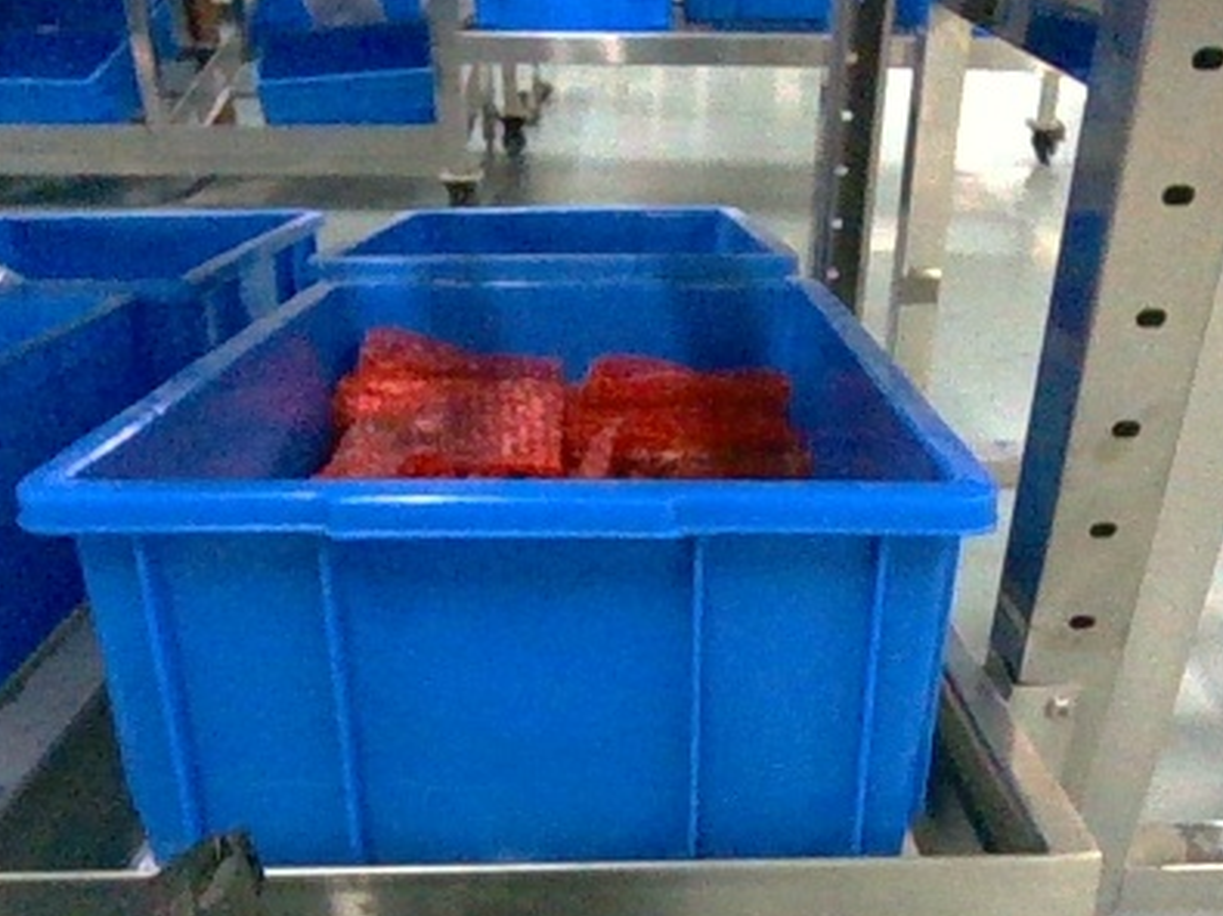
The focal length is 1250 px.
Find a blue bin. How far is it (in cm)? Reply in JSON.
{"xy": [363, 669], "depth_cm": 46.3}
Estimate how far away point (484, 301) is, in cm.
87.4
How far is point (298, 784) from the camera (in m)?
0.488
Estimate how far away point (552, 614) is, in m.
0.455
